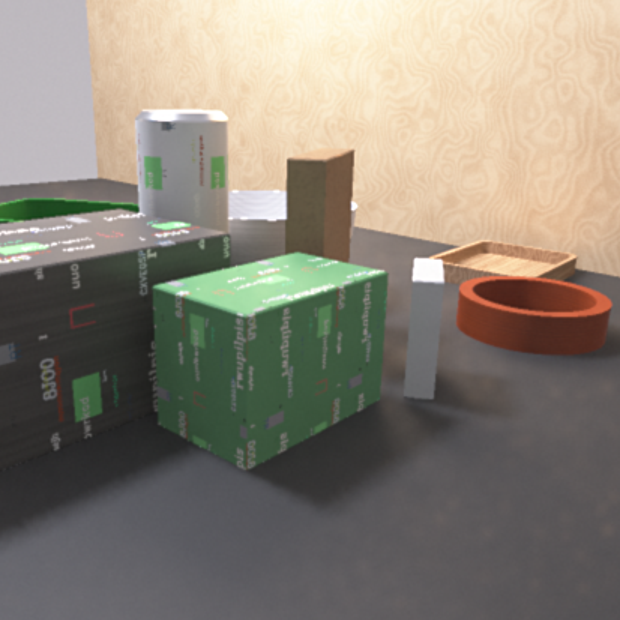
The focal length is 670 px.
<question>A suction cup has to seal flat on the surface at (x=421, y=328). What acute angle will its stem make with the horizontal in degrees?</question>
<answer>0</answer>
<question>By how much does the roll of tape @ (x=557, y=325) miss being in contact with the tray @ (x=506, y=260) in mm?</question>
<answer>33</answer>
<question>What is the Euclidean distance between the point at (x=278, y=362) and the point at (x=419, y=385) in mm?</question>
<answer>97</answer>
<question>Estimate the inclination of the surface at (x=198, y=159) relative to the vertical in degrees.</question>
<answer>0</answer>
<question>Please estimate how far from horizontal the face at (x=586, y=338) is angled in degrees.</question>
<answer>90</answer>
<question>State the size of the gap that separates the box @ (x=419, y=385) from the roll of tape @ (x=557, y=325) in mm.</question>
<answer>56</answer>
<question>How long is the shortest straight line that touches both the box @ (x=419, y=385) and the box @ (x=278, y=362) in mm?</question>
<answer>13</answer>
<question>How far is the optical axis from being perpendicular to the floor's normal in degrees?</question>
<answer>18</answer>
